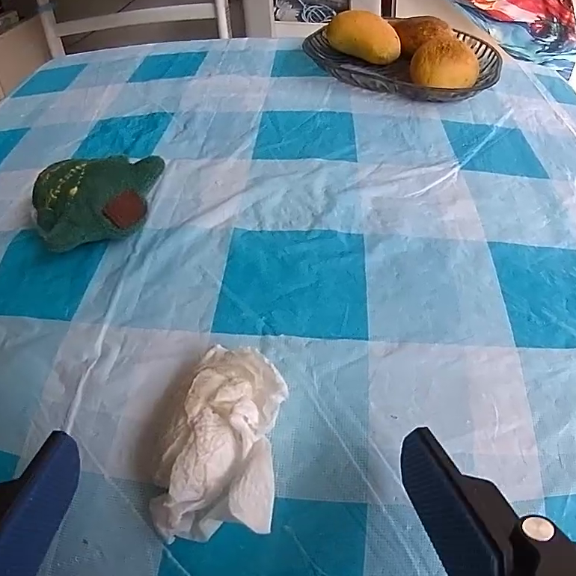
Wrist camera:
Pushing the crumpled white tissue over toward the green plush toy: left or right, camera view? Left
If you swept your gaze across the photo from one side edge to the other, which edge, right or left, should you start from to reach the green plush toy as early as possible? Left
First claim: the crumpled white tissue is nearer the camera than the green plush toy. Second claim: the green plush toy is nearer the camera than the crumpled white tissue. Which is true, the first claim or the second claim? The first claim
